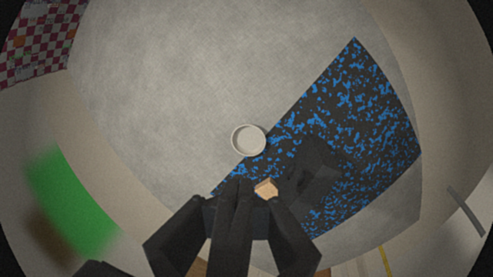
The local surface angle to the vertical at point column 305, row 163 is 0 degrees.
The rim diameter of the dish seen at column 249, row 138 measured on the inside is 5.1 centimeters.
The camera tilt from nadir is 26 degrees.
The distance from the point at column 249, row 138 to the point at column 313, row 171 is 12.0 centimeters.
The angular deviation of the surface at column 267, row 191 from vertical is 90 degrees.
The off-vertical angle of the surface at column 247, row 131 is 90 degrees.
